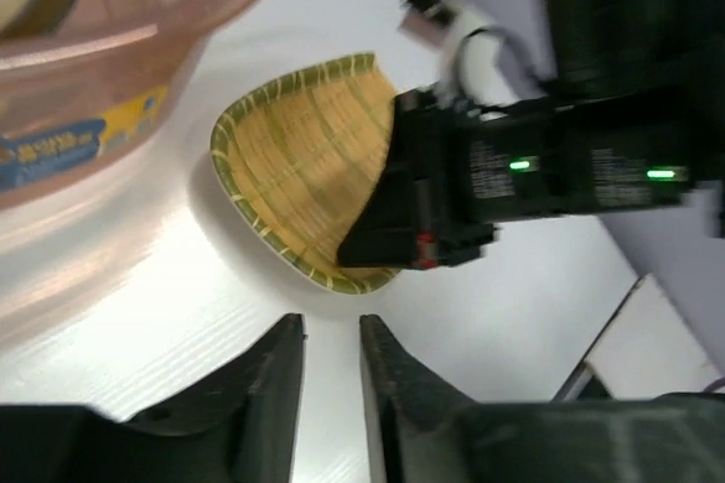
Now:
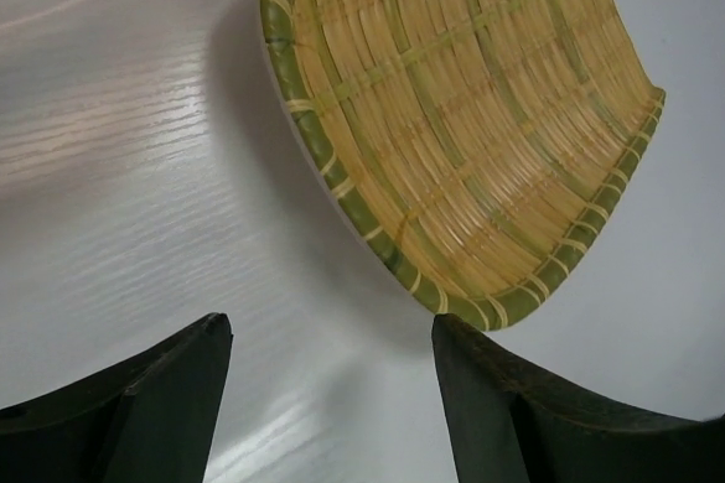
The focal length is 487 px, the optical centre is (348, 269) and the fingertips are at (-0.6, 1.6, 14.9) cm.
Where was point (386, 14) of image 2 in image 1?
[279, 148]
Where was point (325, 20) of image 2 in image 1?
[246, 157]
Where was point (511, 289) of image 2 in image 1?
[373, 273]
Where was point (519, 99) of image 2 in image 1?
[368, 176]
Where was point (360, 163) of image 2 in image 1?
[276, 222]
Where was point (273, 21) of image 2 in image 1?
[219, 164]
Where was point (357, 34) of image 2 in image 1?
[265, 160]
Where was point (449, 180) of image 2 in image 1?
[332, 225]
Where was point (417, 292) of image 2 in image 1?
[313, 277]
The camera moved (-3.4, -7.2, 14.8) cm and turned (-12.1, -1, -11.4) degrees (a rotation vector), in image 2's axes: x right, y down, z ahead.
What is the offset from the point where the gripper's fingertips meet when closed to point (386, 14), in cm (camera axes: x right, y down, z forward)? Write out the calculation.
In image 1: (279, 148)
Lens distortion: small
With the camera's turn undone = (279, 148) rotated by (12.1, 1, 11.4) degrees = (320, 20)
Disparity in x = 320 - 386 = -66 px
Pixels from centre = 320 - 348 = -28 px
Depth = (focal length * move right - pixels from centre * move ahead) / disparity = (487 * (-3.4) - (-28) * 14.8) / (-66) = (-1655.8 - (-414.4)) / (-66) = -1241.4 / (-66) = 18.8 cm
Right of the camera = (x - centre x) * depth / focal length = (386 - 348) * 18.8 / 487 = 1.5 cm
Down from the camera = (y - centre y) * depth / focal length = (14 - 269) * 18.8 / 487 = -9.8 cm
Offset = (right, down, depth) - fingertips = (1.5, -9.8, 18.8) - (-0.6, 1.6, 14.9) = (2.1, -11.4, 3.9) cm
Would closing now pinch that exact spot? no
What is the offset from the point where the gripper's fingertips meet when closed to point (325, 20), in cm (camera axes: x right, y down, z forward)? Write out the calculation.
In image 1: (246, 157)
Lens distortion: small
With the camera's turn undone = (246, 157) rotated by (12.1, 1, 11.4) degrees = (284, 23)
Disparity in x = 284 - 325 = -41 px
Pixels from centre = 284 - 348 = -64 px
Depth = (focal length * move right - pixels from centre * move ahead) / disparity = (487 * (-3.4) - (-64) * 14.8) / (-41) = (-1655.8 - (-947.2)) / (-41) = -708.6 / (-41) = 17.3 cm
Right of the camera = (x - centre x) * depth / focal length = (325 - 348) * 17.3 / 487 = -0.8 cm
Down from the camera = (y - centre y) * depth / focal length = (20 - 269) * 17.3 / 487 = -8.8 cm
Offset = (right, down, depth) - fingertips = (-0.8, -8.8, 17.3) - (-0.6, 1.6, 14.9) = (-0.2, -10.4, 2.4) cm
Would closing now pinch that exact spot? no
